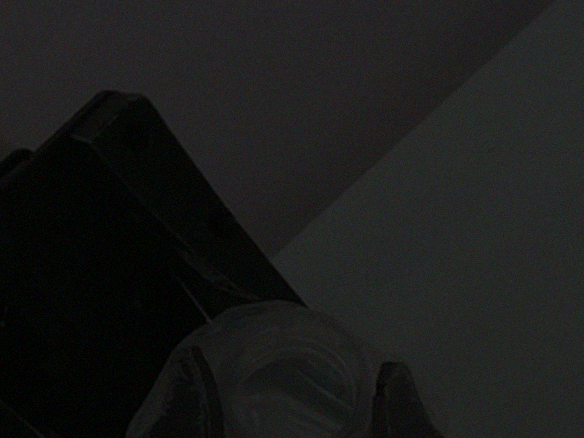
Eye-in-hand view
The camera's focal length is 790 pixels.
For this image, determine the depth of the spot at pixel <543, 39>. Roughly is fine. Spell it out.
seventy-six centimetres
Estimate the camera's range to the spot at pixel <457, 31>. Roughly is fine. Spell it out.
eighty-three centimetres
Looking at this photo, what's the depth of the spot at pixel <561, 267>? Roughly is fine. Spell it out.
fifty-seven centimetres
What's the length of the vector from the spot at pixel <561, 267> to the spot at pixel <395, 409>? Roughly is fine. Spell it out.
fifty centimetres
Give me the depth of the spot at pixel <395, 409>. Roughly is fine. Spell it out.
eleven centimetres
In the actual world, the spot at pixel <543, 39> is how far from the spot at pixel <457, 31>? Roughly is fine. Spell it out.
ten centimetres
